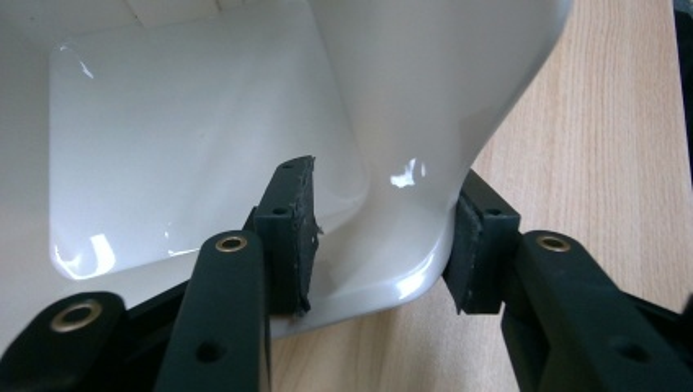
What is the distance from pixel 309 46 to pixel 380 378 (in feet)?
0.50

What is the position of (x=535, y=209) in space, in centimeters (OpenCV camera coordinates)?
(7.8, 0.6, 14.7)

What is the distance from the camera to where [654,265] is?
5.43 inches

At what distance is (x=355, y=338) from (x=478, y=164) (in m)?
0.09

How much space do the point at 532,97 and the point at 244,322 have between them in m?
0.17

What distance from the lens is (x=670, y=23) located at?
186mm

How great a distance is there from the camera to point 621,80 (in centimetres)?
17.2

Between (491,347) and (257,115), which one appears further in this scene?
(257,115)

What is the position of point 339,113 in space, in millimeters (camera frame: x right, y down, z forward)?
(-3, -38, 162)

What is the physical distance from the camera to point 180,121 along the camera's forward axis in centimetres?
16.5

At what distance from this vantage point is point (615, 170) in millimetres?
154

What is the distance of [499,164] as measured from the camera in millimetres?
155

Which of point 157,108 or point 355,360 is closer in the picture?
point 355,360

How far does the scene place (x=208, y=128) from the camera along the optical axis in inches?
6.42

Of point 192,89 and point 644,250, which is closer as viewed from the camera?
point 644,250

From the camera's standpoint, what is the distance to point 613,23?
0.612 ft

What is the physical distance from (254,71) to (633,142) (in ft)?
0.59

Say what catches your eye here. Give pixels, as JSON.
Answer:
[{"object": "glossy white inner tray", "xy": [205, 154]}]
